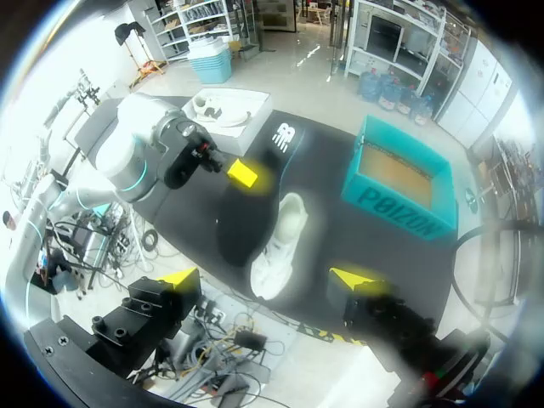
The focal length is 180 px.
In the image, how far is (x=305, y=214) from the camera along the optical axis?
0.52 meters

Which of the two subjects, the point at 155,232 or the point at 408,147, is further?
the point at 155,232

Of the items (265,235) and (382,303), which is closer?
(382,303)

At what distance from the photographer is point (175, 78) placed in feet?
8.37

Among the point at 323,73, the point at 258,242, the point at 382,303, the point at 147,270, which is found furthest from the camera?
the point at 323,73

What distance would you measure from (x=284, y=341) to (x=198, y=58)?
3.21m

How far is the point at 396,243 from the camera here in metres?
0.47

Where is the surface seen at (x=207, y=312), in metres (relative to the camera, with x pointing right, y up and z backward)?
(-0.388, -0.704, -0.993)

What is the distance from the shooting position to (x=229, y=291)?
1.09 metres

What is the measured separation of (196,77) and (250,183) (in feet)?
10.82

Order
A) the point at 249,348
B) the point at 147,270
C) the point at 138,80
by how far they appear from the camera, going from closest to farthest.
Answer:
the point at 249,348, the point at 147,270, the point at 138,80

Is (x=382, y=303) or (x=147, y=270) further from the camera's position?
(x=147, y=270)

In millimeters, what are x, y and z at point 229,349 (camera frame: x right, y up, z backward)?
(-246, -947, -883)

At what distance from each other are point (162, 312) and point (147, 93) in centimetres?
423.6

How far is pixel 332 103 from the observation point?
182.5cm

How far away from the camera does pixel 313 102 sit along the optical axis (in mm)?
1851

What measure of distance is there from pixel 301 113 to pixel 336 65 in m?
1.54

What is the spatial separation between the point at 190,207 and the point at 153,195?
8.20 inches

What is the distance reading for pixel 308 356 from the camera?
883 millimetres

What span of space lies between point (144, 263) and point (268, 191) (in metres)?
1.62

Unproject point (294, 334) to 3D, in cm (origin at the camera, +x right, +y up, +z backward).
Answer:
(18.2, -83.6, -94.1)

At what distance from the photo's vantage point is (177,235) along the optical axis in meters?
0.56

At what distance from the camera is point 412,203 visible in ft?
1.20
